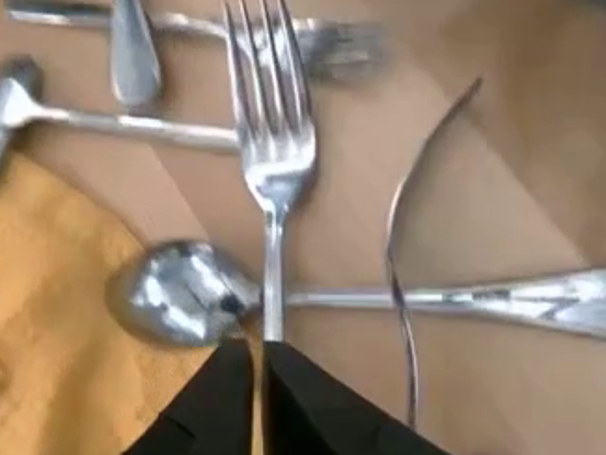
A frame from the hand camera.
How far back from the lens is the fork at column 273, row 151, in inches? It's about 8.6 in away.
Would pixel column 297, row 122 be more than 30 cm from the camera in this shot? no
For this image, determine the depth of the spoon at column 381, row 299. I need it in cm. It's 20.4 cm away.
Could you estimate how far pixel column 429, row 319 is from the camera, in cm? Looks like 20.1 cm.
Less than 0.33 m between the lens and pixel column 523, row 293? yes
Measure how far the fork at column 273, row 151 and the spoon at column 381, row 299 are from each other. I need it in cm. Looks like 6.3 cm.
